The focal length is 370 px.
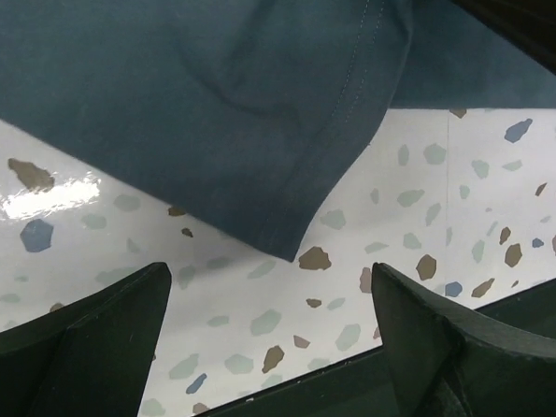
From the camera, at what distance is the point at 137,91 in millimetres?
149

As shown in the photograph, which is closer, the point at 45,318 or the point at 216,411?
the point at 45,318

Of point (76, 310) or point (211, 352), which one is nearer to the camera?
point (76, 310)

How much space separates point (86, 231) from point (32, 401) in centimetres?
10.5

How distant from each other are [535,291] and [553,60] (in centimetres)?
24.2

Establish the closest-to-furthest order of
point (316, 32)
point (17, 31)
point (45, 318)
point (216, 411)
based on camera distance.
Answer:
point (45, 318), point (17, 31), point (316, 32), point (216, 411)

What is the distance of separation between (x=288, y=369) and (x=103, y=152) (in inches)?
6.43

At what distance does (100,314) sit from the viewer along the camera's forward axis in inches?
3.69

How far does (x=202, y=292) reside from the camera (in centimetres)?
19.0

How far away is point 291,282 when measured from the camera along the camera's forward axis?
0.665ft

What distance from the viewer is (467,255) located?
232 millimetres

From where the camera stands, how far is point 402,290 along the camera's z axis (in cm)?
10.9

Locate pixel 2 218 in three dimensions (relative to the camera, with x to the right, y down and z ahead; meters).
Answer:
(-0.114, 0.004, 0.153)

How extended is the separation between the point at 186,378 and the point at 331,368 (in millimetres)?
91

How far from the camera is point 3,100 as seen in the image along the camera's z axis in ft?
0.454

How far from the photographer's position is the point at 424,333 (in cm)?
9.1

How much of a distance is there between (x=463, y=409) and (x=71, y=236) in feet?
0.526

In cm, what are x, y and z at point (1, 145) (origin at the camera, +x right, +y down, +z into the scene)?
(-10.7, -2.4, 14.3)

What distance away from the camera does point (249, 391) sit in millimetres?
223

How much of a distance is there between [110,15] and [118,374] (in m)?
0.125

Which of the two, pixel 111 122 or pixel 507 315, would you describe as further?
pixel 507 315

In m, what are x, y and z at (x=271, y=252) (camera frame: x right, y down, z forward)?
(-0.003, 0.023, 0.192)

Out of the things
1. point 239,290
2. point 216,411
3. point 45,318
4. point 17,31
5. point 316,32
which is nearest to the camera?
point 45,318
